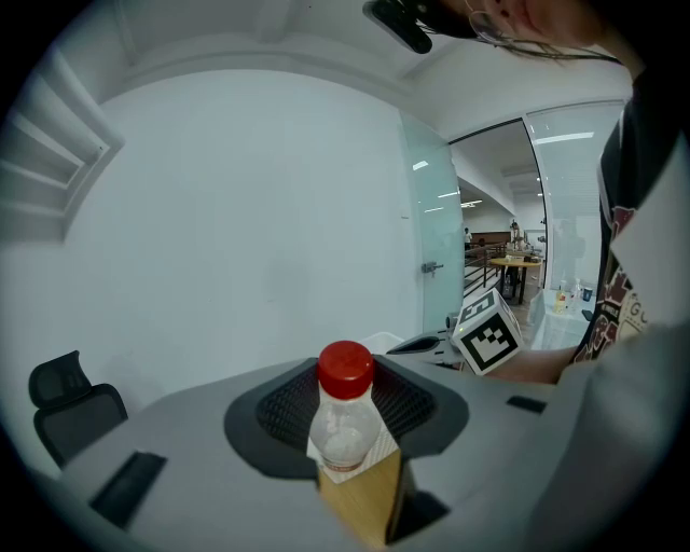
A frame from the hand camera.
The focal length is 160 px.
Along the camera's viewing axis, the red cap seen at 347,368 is 10 centimeters out.
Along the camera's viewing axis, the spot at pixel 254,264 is 73 centimeters out.
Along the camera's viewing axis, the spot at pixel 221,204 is 61 centimeters out.
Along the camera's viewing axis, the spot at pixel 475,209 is 417 centimeters out.
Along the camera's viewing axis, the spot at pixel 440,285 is 143 centimeters out.
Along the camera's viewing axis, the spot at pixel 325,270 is 91 centimeters out.
